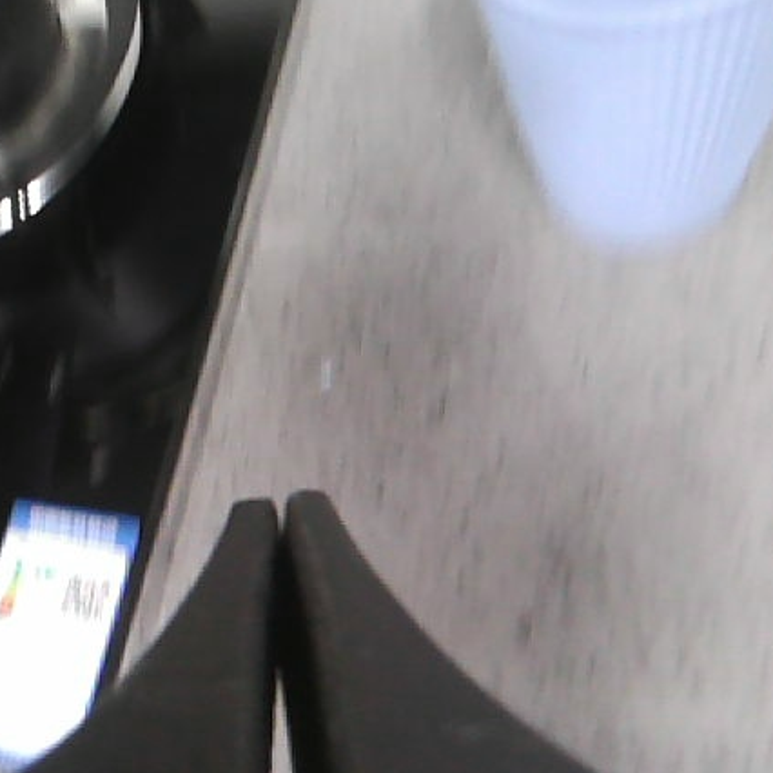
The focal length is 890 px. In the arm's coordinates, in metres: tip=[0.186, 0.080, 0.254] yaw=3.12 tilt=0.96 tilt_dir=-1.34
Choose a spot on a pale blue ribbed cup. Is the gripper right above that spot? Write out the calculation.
Pale blue ribbed cup: pixel (632, 53)
Going straight down, the gripper lands at: (466, 708)
Error right in the image ≈ 0.065 m
Error up in the image ≈ 0.104 m
Image right, in the arm's axes = (cos(yaw), sin(yaw)) = (cos(3.12), sin(3.12)) = (-1.000, 0.022)
Image up, in the arm's axes = (-sin(yaw), cos(yaw)) = (-0.022, -1.000)
Move = error right × image right + error up × image up = 0.065 × (-1.000, 0.022) + 0.104 × (-0.022, -1.000) = (-0.067, -0.103) m
New position = tip + move = (0.186, 0.080) + (-0.067, -0.103) = (0.119, -0.023) m
Distance to move = √((-0.067)² + (-0.103)²) = 0.123 m
Lined up (within 0.02 m)? 0.123 ≥ 0.02, so no
